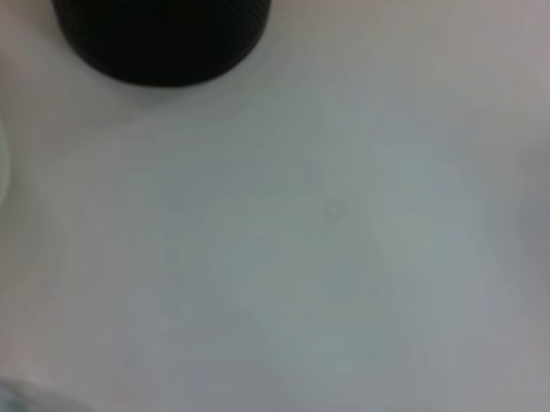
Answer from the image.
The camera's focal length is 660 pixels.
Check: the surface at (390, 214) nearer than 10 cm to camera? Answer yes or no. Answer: no
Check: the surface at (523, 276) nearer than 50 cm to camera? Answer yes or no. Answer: yes
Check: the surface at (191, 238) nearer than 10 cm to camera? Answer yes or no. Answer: no
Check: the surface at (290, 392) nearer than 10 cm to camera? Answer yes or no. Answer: no
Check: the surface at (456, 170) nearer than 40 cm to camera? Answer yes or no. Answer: yes
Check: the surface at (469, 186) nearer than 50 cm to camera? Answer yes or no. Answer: yes
